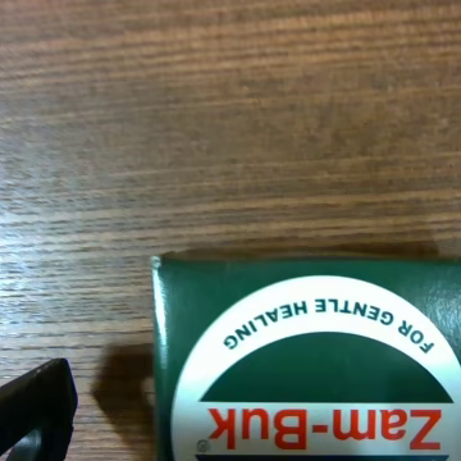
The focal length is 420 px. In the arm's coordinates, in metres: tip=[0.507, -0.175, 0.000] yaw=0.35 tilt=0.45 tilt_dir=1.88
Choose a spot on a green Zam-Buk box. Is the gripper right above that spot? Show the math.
Green Zam-Buk box: pixel (323, 352)
Going straight down, the gripper lands at: (283, 381)
Error right in the picture ≈ 0.007 m
Error up in the picture ≈ 0.011 m
Picture right, in the arm's axes = (cos(yaw), sin(yaw)) = (cos(0.35), sin(0.35)) = (0.939, 0.343)
Picture up, in the arm's axes = (-sin(yaw), cos(yaw)) = (-0.343, 0.939)
Move = error right × picture right + error up × picture up = 0.007 × (0.939, 0.343) + 0.011 × (-0.343, 0.939) = (0.003, 0.013) m
Target = tip + move = (0.507, -0.175) + (0.003, 0.013) = (0.510, -0.162) m
Length of the move = √(0.003² + 0.013²) = 0.013 m
Lined up (within 0.02 m)? 0.013 < 0.02, so yes
